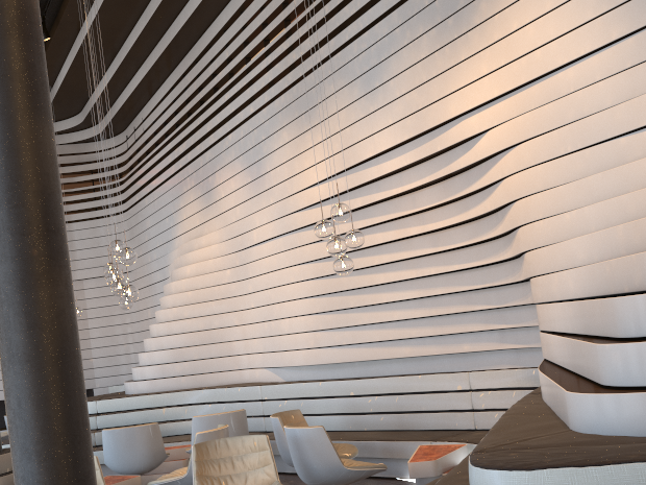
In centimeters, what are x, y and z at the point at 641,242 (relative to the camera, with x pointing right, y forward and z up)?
(156, 467, -1)

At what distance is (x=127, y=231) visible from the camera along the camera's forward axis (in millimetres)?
16009

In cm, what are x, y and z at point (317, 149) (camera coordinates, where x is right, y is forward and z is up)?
(-6, 905, 90)

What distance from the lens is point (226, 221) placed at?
11.5 m

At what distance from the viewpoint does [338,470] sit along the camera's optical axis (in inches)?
262

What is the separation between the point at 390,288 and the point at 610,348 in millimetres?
4986

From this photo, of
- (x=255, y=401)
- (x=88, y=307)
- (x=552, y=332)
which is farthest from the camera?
(x=88, y=307)

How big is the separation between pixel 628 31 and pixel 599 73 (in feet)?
1.04

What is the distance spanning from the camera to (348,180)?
8604 mm

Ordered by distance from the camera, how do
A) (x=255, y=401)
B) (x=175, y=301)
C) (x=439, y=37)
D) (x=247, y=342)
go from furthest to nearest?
(x=175, y=301)
(x=247, y=342)
(x=255, y=401)
(x=439, y=37)

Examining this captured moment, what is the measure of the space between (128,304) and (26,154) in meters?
6.24

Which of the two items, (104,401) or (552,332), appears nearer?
(552,332)

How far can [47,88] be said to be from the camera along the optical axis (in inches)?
171

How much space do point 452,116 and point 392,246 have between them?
182 cm

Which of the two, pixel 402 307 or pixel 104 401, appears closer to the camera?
pixel 402 307

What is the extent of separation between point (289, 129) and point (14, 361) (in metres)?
5.90

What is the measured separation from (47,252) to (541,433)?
7.58ft

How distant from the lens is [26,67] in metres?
4.22

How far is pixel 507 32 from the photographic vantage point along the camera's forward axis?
6.35 meters

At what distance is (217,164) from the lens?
1163 cm

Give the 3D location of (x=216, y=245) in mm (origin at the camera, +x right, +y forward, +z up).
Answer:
(-1366, 11693, -42)

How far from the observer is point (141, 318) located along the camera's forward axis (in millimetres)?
15665
